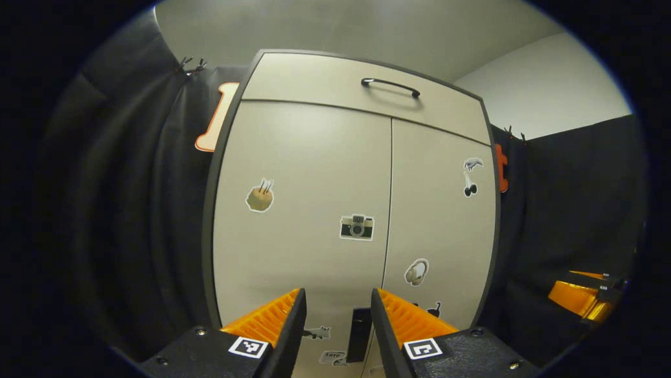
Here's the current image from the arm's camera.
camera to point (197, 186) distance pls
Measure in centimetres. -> 60.7 centimeters.
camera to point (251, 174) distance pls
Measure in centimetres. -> 27.0 centimeters.
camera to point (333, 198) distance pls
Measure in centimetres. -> 28.3 centimeters.
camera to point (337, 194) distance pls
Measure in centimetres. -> 28.6 centimeters.
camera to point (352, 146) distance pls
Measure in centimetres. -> 30.4 centimeters.
